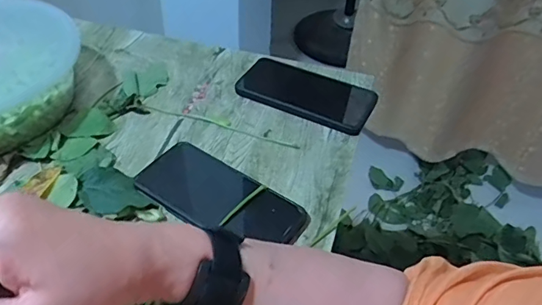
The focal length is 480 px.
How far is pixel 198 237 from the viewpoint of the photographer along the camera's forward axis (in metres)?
0.31

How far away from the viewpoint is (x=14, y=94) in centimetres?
51.3

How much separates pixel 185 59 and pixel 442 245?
91.7 centimetres

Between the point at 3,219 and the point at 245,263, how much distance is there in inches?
5.70

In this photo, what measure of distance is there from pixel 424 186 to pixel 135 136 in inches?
44.63

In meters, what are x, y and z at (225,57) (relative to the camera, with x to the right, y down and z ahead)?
(-0.062, -0.131, 0.659)

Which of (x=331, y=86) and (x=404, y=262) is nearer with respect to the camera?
(x=331, y=86)

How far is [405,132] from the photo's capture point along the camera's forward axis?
4.734 feet

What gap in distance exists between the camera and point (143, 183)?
47.8 cm

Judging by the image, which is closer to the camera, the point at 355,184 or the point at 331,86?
the point at 331,86

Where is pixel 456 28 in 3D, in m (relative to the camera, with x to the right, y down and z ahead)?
(0.410, -0.274, 1.061)

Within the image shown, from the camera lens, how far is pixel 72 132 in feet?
1.75

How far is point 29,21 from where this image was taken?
21.55 inches

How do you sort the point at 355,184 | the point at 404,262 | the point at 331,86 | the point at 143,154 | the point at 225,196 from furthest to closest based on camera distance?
the point at 355,184 > the point at 404,262 > the point at 331,86 > the point at 143,154 > the point at 225,196

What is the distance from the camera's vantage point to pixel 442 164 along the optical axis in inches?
58.76

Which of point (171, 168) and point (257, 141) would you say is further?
point (257, 141)

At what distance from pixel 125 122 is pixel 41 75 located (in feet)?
0.33

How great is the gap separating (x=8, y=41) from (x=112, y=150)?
173 millimetres

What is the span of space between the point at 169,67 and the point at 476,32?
69.4 cm

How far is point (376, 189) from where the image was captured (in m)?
1.51

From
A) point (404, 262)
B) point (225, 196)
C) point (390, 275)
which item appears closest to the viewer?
point (390, 275)

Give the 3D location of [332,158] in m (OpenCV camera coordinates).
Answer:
(0.067, 0.006, 0.527)

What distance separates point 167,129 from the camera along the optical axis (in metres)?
0.55
